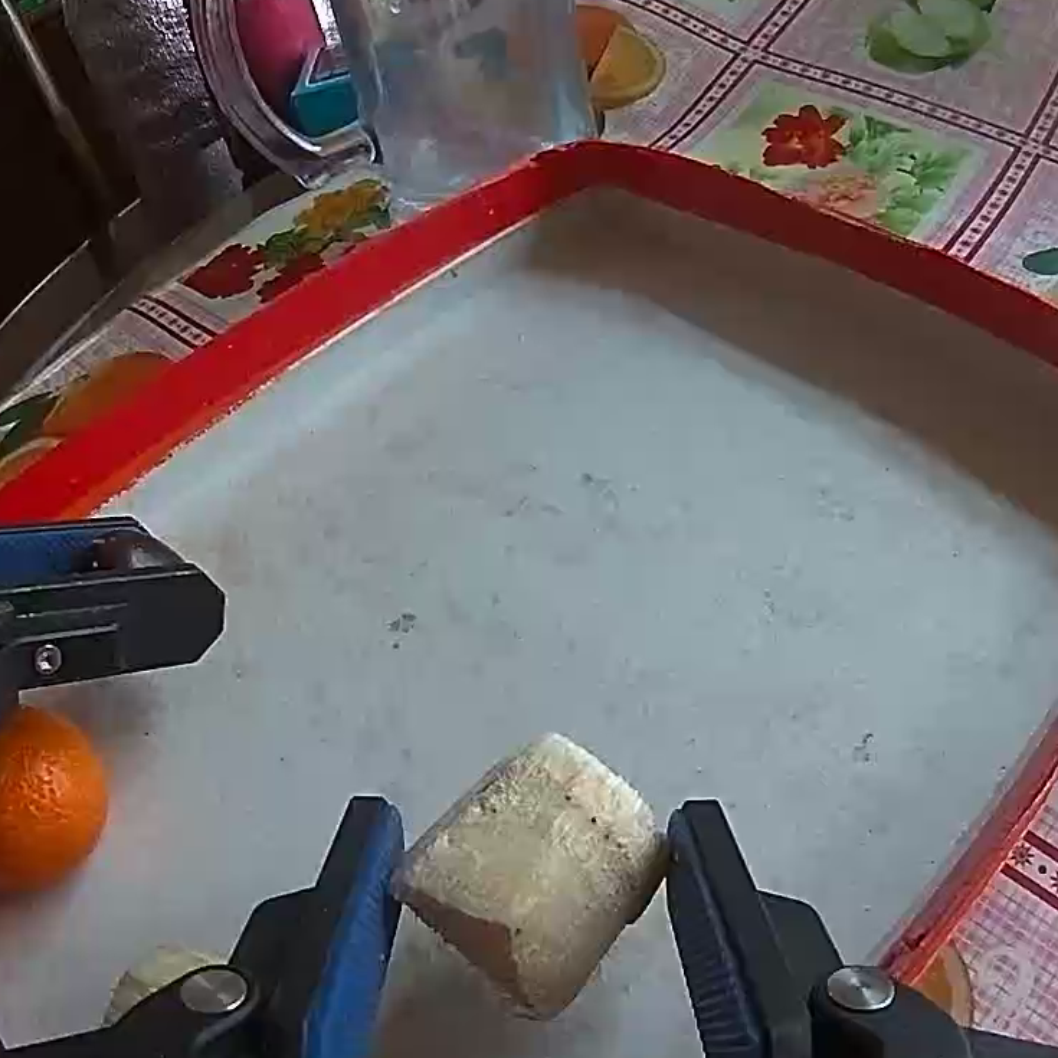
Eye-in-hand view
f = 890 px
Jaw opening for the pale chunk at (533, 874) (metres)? About 0.031 m, judging by the image.
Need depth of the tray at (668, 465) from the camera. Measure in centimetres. Its depth is about 19.7 cm.
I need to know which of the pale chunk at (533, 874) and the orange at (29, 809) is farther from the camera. The farther one is the orange.
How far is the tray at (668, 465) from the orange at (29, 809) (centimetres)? Straight line: 15.1 cm.
